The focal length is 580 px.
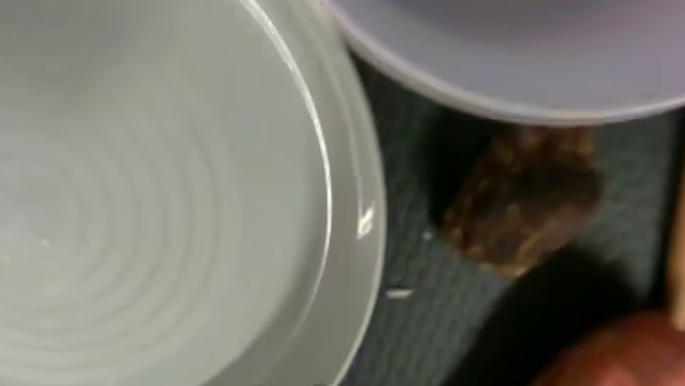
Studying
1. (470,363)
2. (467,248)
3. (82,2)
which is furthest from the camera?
(470,363)

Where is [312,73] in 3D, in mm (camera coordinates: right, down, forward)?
(-8, -28, 139)

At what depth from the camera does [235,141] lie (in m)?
0.146

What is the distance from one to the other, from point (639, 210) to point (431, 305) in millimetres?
62

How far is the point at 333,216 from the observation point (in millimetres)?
151

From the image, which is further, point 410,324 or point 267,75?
point 410,324

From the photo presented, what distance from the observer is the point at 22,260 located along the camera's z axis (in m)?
0.153

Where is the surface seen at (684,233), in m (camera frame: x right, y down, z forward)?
(0.091, 0.011, 0.162)

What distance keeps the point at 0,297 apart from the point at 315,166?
0.098 m

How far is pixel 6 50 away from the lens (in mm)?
135

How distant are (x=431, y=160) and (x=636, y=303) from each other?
75 millimetres

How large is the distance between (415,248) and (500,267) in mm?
25

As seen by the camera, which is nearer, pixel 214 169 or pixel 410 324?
pixel 214 169

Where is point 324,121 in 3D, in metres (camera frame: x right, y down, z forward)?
(-0.005, -0.017, 0.143)

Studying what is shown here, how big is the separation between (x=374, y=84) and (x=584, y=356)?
0.301 ft

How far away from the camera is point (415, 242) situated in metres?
0.164

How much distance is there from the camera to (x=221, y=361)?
0.165 m

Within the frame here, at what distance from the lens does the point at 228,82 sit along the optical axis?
141 millimetres

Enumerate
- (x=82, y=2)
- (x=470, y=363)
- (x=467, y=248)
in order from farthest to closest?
(x=470, y=363) > (x=467, y=248) > (x=82, y=2)

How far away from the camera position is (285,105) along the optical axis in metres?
0.143

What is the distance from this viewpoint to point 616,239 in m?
0.167

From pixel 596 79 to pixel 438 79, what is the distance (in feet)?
0.101
